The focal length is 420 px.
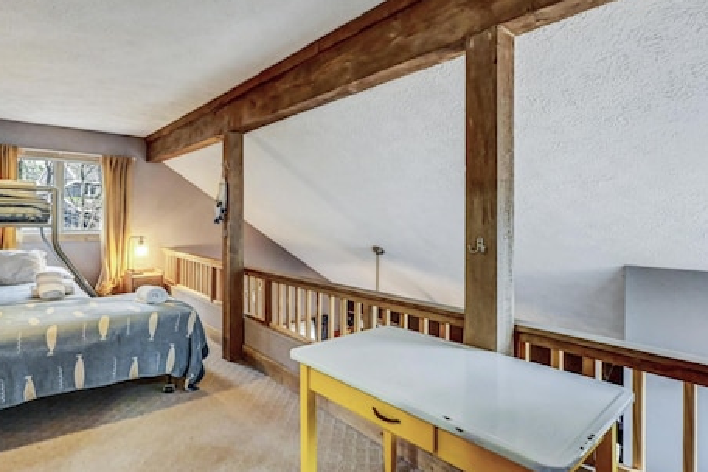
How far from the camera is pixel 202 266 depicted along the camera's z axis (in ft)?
16.0

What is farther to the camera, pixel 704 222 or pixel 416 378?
pixel 704 222

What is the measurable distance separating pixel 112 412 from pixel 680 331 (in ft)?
12.5

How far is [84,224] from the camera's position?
519 centimetres

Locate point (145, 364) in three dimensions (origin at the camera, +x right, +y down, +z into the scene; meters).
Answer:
(-1.43, 0.87, 2.82)

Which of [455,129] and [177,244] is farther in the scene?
[177,244]

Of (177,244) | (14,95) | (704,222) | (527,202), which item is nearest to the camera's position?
(704,222)

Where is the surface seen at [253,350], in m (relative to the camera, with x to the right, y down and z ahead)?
(-0.88, 0.98, 3.65)

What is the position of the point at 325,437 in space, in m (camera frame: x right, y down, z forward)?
(-0.18, 1.19, 2.56)

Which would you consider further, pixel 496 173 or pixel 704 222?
pixel 704 222

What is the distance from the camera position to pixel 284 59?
9.16 ft

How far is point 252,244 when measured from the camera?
6.52m

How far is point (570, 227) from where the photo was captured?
2.77 metres

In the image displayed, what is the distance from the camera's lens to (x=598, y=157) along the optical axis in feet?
7.26

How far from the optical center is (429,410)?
1.23m

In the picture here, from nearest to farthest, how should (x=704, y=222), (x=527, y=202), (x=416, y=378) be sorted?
(x=416, y=378), (x=704, y=222), (x=527, y=202)

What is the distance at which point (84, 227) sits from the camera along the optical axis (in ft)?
17.0

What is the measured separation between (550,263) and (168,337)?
2.79m

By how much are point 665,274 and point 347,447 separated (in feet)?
7.82

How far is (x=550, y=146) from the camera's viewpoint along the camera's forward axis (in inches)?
90.4

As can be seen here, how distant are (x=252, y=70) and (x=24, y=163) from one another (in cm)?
363

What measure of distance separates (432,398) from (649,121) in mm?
1577

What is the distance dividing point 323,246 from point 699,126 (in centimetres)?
399
